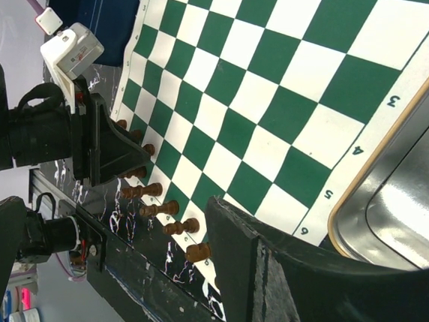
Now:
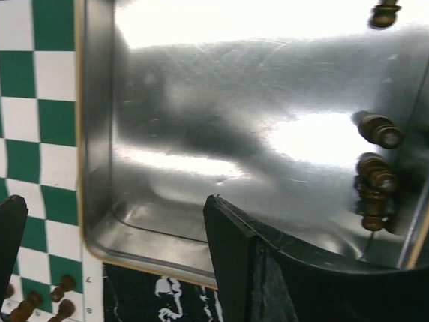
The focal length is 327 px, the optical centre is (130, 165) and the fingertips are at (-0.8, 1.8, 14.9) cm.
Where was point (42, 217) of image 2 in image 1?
[271, 178]
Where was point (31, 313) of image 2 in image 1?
[204, 258]
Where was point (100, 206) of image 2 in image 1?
[352, 203]
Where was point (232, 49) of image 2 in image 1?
out of view
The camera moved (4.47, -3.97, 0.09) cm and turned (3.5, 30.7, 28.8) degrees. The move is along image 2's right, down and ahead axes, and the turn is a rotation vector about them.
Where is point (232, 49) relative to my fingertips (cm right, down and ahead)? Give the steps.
Match in image 1: out of view, so can't triangulate
Depth by eye ≈ 20.1 cm
Right of the camera = (x − centre x) × depth / focal length = (232 − 130) × 20.1 / 327 = 6.3 cm
Down from the camera = (y − centre y) × depth / focal length = (49 − 165) × 20.1 / 327 = -7.1 cm
Offset = (right, down, depth) − fingertips = (6.3, -7.1, 20.1) − (-0.8, 1.8, 14.9) = (7.1, -8.9, 5.2) cm
Would the fingertips close on that exact spot? no
